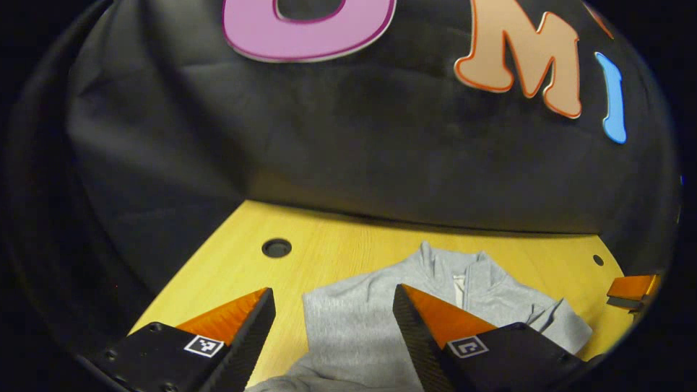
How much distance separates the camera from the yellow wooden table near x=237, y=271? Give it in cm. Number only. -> 31.5
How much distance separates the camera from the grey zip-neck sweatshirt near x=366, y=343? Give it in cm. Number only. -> 22.2
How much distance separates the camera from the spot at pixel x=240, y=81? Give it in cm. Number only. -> 25.3
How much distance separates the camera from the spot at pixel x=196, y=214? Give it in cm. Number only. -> 39.8
